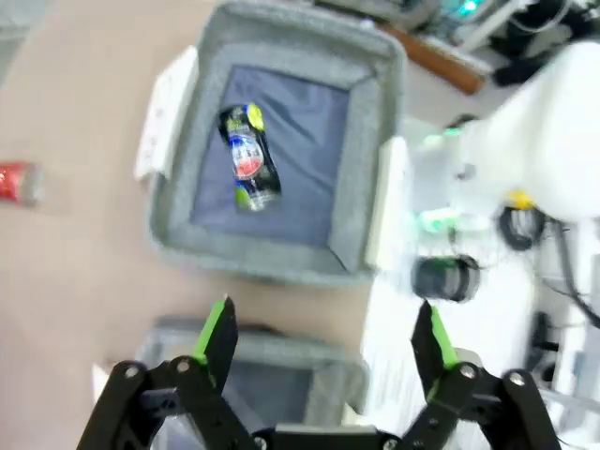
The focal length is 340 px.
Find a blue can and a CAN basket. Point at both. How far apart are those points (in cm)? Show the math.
Blue can: at (249, 156), depth ≈ 34.0 cm
CAN basket: at (373, 159), depth ≈ 38.0 cm
Offset in the image plane ≈ 13.6 cm
Depth offset = 38.0 - 34.0 = 4.0 cm
Distance = √(offset in the image plane² + depth offset²) = √(13.6² + 4.0²) = 14.2 cm
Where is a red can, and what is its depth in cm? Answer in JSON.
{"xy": [16, 183], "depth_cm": 28.6}
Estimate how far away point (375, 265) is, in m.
0.311
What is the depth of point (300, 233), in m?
0.387
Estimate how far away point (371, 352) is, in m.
0.559
